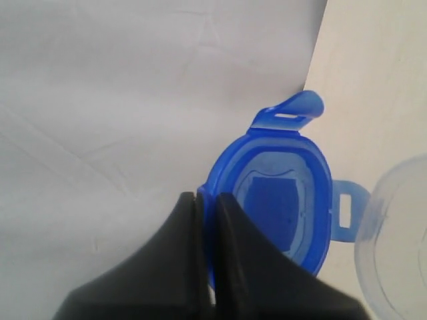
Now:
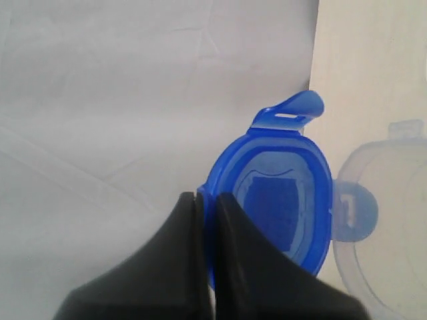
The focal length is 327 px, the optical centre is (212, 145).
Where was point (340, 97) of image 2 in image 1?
[335, 105]
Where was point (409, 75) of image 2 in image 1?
[411, 92]
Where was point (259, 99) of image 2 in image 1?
[254, 96]
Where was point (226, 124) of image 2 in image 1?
[218, 117]
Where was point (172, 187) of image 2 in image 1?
[155, 175]
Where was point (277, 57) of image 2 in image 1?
[277, 55]
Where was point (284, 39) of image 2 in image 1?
[286, 38]
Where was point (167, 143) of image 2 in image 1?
[156, 129]
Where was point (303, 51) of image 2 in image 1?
[303, 53]
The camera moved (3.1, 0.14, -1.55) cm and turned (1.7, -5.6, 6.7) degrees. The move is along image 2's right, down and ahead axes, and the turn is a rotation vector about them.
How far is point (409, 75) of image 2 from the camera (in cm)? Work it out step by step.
Match in image 1: (411, 92)
Lens distortion: small
With the camera's turn undone = (411, 92) rotated by (-1.7, 5.6, -6.7) degrees = (449, 73)
Shift in x = 449 - 409 = 40 px
Pixels from centre = 449 - 212 = 237 px
Depth = (focal length × move right - pixels from centre × move ahead) / shift = (327 × 3.1 - 237 × (-1.55)) / 40 = (1013.7 - (-367.35)) / 40 = 1381.05 / 40 = 34.5 cm
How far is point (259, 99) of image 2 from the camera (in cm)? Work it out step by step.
Match in image 1: (254, 96)
Lens distortion: small
With the camera's turn undone = (254, 96) rotated by (-1.7, 5.6, -6.7) degrees = (281, 99)
Shift in x = 281 - 259 = 22 px
Pixels from centre = 281 - 212 = 69 px
Depth = (focal length × move right - pixels from centre × move ahead) / shift = (327 × 3.1 - 69 × (-1.55)) / 22 = (1013.7 - (-106.95)) / 22 = 1120.65 / 22 = 50.9 cm
